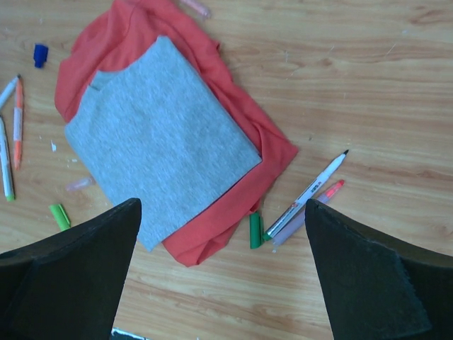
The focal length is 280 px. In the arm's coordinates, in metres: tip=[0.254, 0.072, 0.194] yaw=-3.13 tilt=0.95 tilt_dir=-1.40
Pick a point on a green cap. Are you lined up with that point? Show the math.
Green cap: at (57, 209)
Going straight down, the gripper lands at: (249, 195)
Gap right in the image ≈ -0.271 m
Gap up in the image ≈ -0.024 m
Image right, in the arm's axes = (cos(yaw), sin(yaw)) = (cos(-3.13), sin(-3.13)) = (-1.000, -0.012)
Image up, in the arm's axes = (-sin(yaw), cos(yaw)) = (0.012, -1.000)
Move = gap right × image right + gap up × image up = -0.271 × (-1.000, -0.012) + (-0.024) × (0.012, -1.000) = (0.271, 0.027) m
New position = tip + move = (0.254, 0.072) + (0.271, 0.027) = (0.525, 0.099) m
Distance to move = √(0.271² + 0.027²) = 0.272 m
Lined up (within 0.02 m)? 0.272 ≥ 0.02, so no
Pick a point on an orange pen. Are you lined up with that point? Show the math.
Orange pen: at (19, 88)
Going straight down, the gripper lands at: (249, 195)
Gap right in the image ≈ -0.346 m
Gap up in the image ≈ 0.153 m
Image right, in the arm's axes = (cos(yaw), sin(yaw)) = (cos(-3.13), sin(-3.13)) = (-1.000, -0.012)
Image up, in the arm's axes = (-sin(yaw), cos(yaw)) = (0.012, -1.000)
Move = gap right × image right + gap up × image up = -0.346 × (-1.000, -0.012) + 0.153 × (0.012, -1.000) = (0.348, -0.149) m
New position = tip + move = (0.254, 0.072) + (0.348, -0.149) = (0.602, -0.077) m
Distance to move = √(0.348² + (-0.149)²) = 0.379 m
Lined up (within 0.02 m)? 0.379 ≥ 0.02, so no
